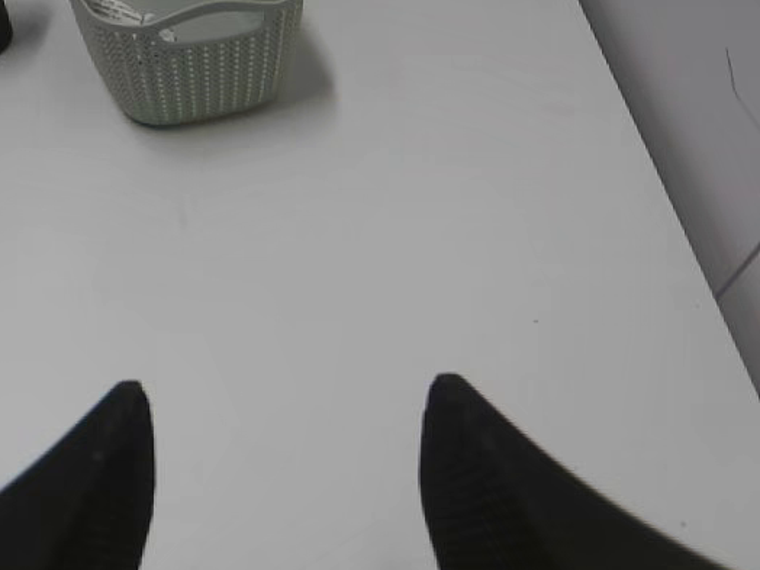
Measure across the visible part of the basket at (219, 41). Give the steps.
True size ≈ 13.3 cm
Edge pixels: (86, 43), (292, 43)
Apparent size = 292 − 86 = 206 px
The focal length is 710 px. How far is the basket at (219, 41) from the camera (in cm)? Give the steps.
Depth = focal length × true size ÷ apparent size = 710 × 13.3 ÷ 206 = 45.8 cm
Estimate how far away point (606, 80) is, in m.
0.543
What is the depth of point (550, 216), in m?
0.458
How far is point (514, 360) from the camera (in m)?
0.392
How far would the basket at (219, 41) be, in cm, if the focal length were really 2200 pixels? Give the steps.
Depth = focal length × true size ÷ apparent size = 2200 × 13.3 ÷ 206 = 142.0 cm
